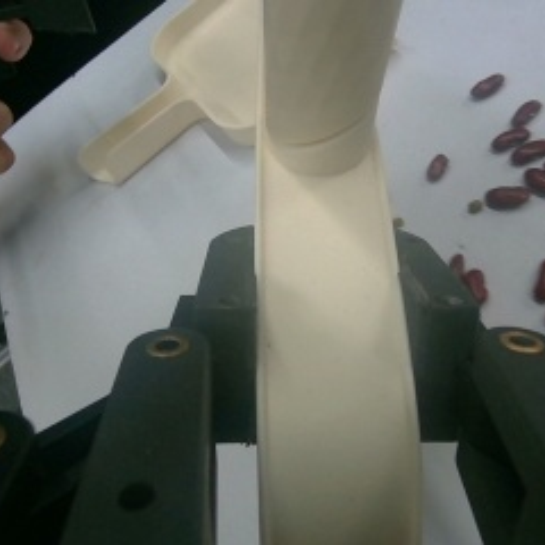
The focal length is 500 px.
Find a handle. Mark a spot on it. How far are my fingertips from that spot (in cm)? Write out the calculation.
Where the fingertips would meet: pixel (317, 301), depth: about 11.2 cm
Handle: pixel (123, 148), depth: about 30.3 cm
Ahead = object depth - fingertip depth = 30.3 - 11.2 = 19.1 cm
Right of the fingertips: about -10.4 cm
Down from the fingertips: about -8.2 cm
Total distance = sqrt(ahead^2 + right^2 + down^2) = sqrt(19.1^2 + (-10.4)^2 + (-8.2)^2) = 23.2 cm
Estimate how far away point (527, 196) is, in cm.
19.3
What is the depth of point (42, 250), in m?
0.32
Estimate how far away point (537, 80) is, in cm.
22.2
